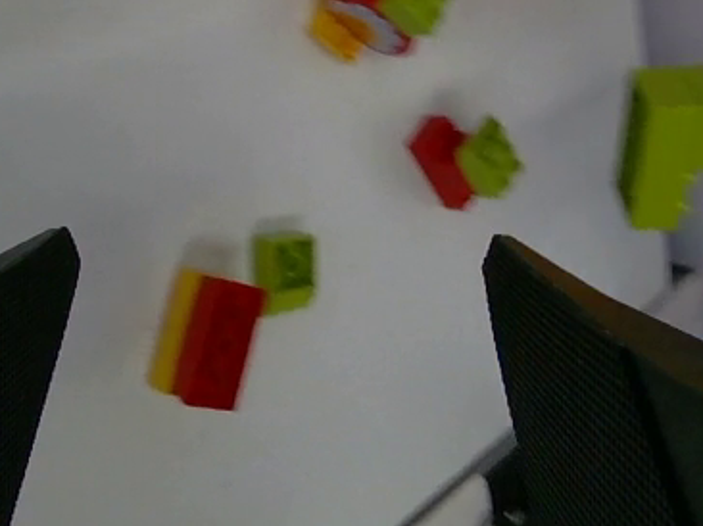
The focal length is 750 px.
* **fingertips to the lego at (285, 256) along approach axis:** 14.8 centimeters
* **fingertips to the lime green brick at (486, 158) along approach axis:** 22.7 centimeters
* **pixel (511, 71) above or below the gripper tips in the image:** above
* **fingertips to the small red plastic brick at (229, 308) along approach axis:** 10.1 centimeters
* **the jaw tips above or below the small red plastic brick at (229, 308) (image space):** above
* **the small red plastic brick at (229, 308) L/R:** left
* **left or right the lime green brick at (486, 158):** right
